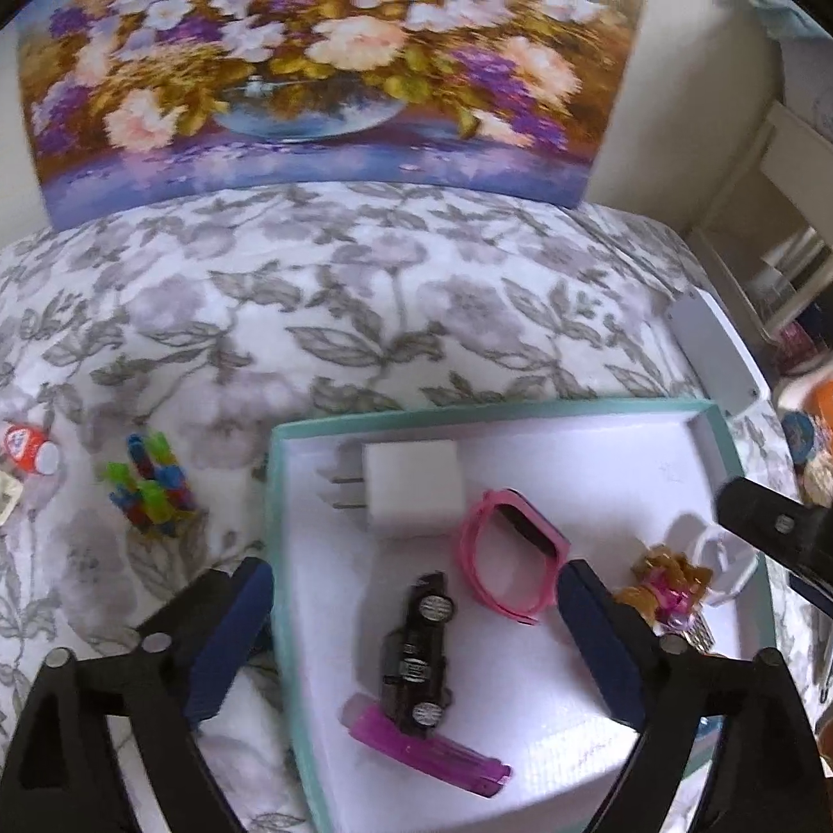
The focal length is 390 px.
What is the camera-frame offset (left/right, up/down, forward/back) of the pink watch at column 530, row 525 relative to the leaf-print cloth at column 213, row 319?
7.3 in right / 4.7 in down / 1.7 in back
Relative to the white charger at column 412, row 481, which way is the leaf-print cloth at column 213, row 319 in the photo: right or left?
left
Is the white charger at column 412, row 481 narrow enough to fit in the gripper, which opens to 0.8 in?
nope
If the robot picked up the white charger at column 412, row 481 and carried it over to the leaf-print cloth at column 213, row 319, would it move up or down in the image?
up
